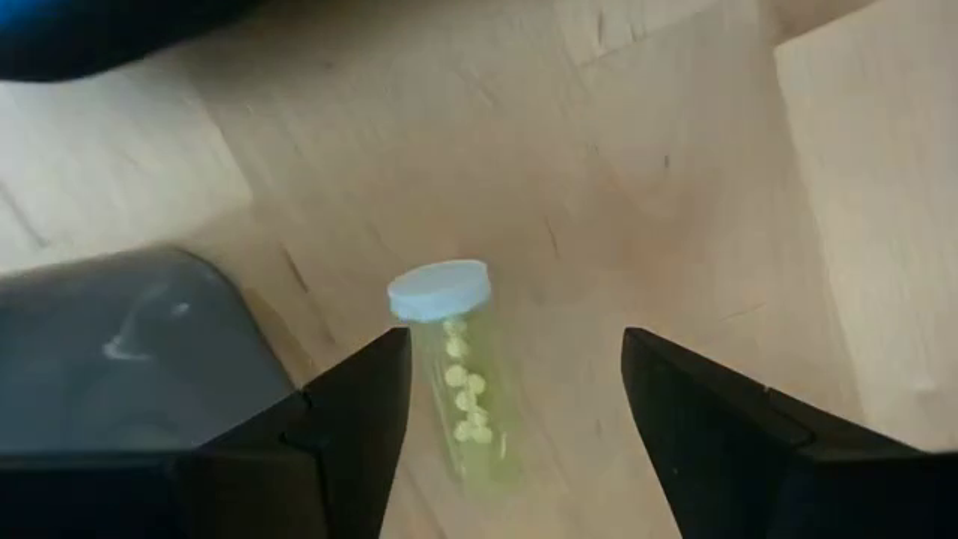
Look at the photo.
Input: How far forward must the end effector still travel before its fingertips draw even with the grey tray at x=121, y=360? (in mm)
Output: Roughly 31 mm.
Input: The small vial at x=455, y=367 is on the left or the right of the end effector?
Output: Left.
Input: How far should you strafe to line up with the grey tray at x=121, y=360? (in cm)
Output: Left 11.8 cm.
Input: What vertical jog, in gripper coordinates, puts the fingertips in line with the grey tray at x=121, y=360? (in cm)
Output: Down 2.2 cm.
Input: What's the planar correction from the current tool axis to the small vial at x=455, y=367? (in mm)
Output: Left 17 mm and down 26 mm.
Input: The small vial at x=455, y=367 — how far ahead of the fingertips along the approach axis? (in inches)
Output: Roughly 1.3 in.
